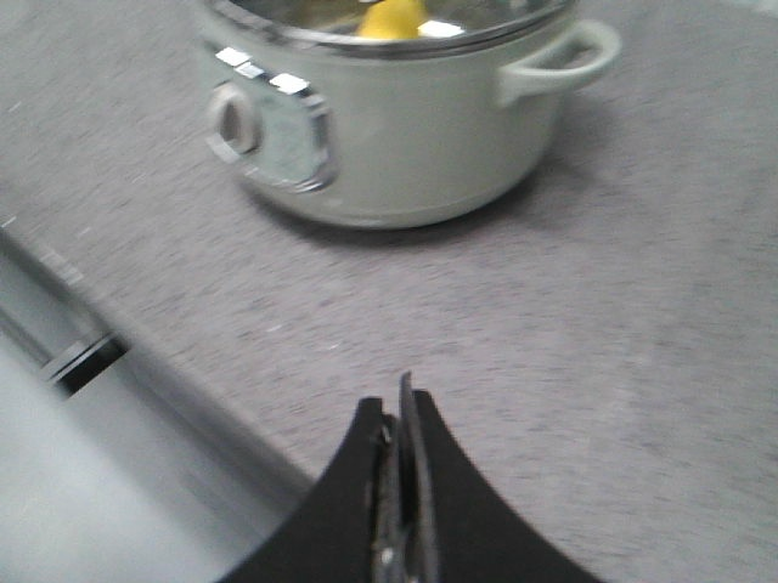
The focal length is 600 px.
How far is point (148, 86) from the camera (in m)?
0.533
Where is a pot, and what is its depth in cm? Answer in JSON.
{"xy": [355, 128], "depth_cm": 32.5}
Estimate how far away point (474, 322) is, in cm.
36.0
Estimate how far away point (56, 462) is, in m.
1.162
